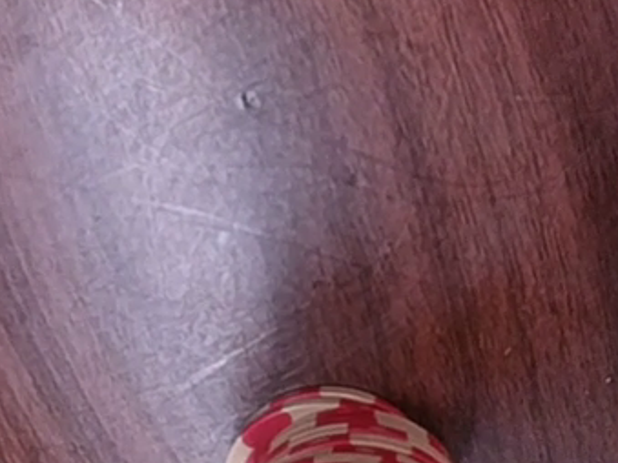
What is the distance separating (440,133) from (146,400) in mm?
76

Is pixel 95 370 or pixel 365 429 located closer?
pixel 365 429

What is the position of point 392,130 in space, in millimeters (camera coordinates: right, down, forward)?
(14, -17, 102)

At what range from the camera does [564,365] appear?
4.25 inches

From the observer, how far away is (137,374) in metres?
0.117

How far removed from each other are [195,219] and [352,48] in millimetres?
40

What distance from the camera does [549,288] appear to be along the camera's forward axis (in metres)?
0.105

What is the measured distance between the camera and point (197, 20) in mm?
101

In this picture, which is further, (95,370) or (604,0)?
(95,370)

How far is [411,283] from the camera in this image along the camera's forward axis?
0.353 ft

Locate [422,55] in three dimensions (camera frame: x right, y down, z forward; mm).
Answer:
(19, -29, 99)

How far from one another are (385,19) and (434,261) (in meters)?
0.042

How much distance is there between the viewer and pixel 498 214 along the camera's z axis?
103mm

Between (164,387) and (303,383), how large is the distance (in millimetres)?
27

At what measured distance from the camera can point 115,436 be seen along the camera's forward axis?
12.0cm

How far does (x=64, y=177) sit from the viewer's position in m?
0.109
